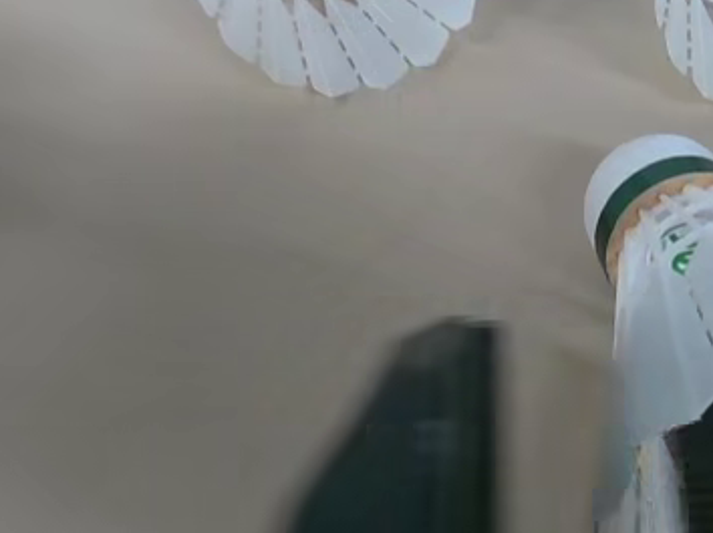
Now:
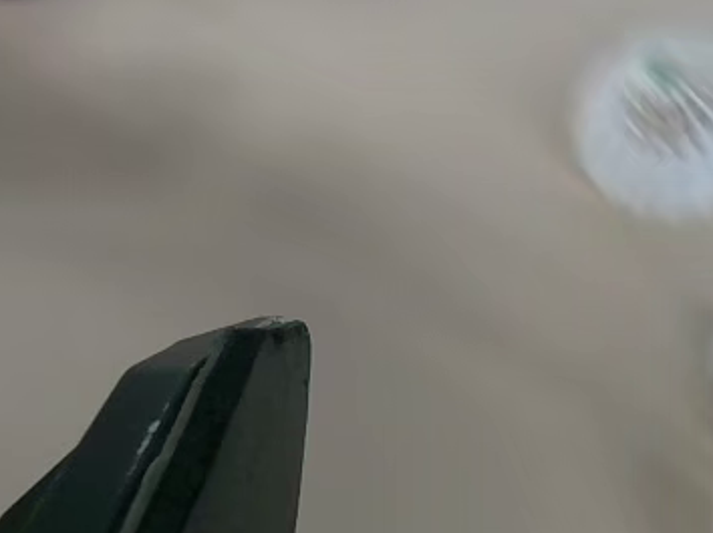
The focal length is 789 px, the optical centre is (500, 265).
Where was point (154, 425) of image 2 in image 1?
on the gripper
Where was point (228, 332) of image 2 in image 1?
on the gripper
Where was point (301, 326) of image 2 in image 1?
on the gripper
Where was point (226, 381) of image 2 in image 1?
on the gripper
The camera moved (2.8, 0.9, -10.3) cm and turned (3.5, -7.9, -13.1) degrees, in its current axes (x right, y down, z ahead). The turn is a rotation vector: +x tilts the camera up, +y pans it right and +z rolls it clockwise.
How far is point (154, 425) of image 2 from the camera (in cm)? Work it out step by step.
In image 1: it moves with the camera, so can't triangulate
Estimated depth: about 6.6 cm
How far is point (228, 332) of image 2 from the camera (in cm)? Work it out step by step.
In image 1: it moves with the camera, so can't triangulate
Estimated depth: about 8.2 cm
